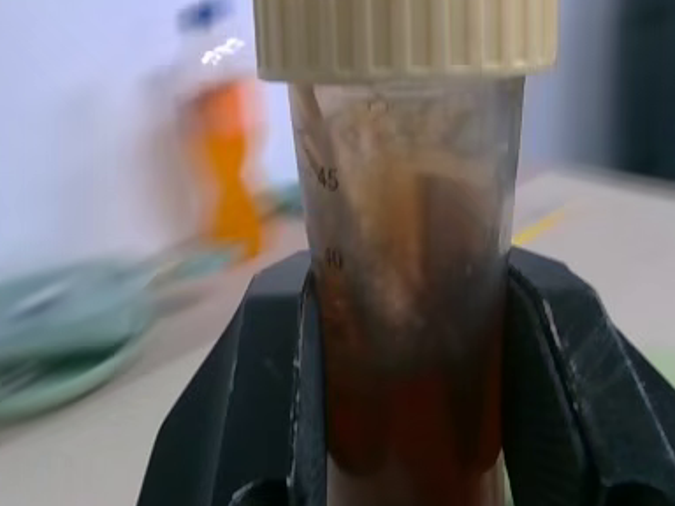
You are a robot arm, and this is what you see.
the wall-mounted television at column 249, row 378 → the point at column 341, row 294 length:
Not in view
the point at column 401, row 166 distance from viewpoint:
7.3 centimeters
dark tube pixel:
column 405, row 364
